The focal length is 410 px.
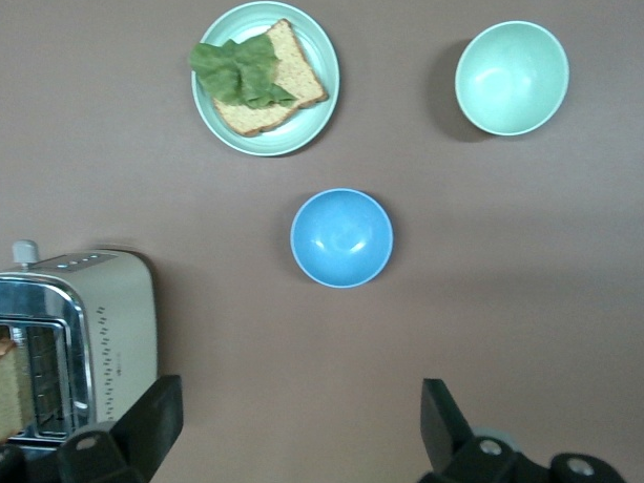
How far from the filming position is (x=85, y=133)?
606 millimetres

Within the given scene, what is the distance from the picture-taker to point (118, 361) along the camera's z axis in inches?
20.69

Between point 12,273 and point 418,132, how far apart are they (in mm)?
534

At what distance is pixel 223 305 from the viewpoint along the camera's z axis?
63.1cm

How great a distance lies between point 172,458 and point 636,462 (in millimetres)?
739

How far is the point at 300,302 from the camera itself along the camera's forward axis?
2.039ft

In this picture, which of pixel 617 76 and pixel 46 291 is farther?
pixel 617 76

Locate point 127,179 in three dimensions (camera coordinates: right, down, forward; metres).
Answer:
(-0.291, -0.093, 0.611)

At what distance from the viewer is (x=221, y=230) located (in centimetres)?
61.4

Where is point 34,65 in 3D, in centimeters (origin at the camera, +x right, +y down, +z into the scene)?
(-41.8, -25.5, 59.6)

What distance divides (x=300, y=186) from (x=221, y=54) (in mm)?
204

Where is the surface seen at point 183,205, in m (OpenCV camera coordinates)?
(-0.207, -0.054, 0.612)

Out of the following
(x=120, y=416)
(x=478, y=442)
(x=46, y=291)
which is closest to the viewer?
(x=478, y=442)

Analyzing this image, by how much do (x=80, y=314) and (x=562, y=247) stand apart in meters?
0.634

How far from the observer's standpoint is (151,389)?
136 mm

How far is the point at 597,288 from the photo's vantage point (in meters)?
0.579

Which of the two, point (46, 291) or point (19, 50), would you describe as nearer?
point (46, 291)

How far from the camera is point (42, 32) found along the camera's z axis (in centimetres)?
58.8

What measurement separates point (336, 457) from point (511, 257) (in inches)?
16.48

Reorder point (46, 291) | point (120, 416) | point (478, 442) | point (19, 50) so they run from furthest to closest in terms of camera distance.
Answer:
point (19, 50) > point (120, 416) > point (46, 291) > point (478, 442)

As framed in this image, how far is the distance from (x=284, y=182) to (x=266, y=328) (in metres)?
0.226

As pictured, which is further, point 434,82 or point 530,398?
point 530,398

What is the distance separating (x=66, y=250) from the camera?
636mm
